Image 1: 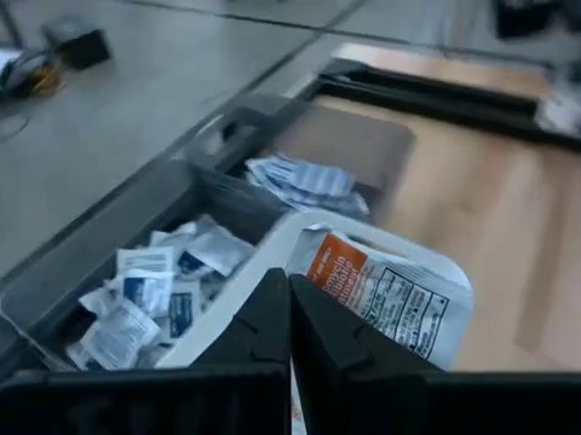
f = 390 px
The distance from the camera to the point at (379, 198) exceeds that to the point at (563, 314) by 9.4 cm.
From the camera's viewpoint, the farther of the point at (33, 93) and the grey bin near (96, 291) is the point at (33, 93).
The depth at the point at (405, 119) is 54.2 cm.
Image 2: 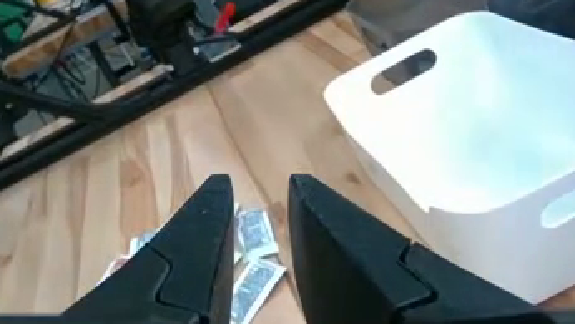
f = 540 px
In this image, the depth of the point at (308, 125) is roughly 55.4 cm.
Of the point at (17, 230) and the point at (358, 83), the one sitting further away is the point at (17, 230).
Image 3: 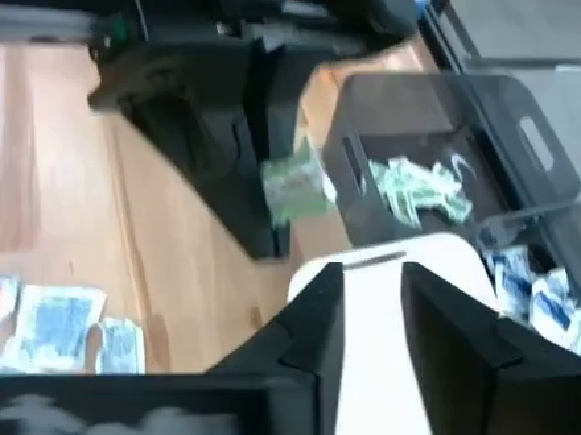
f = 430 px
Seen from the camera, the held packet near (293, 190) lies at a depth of 15.4 cm.
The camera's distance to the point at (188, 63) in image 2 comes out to 76.1 cm.
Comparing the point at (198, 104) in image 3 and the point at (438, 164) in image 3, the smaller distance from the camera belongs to the point at (198, 104) in image 3.
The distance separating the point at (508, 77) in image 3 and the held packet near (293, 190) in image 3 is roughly 33.1 cm.
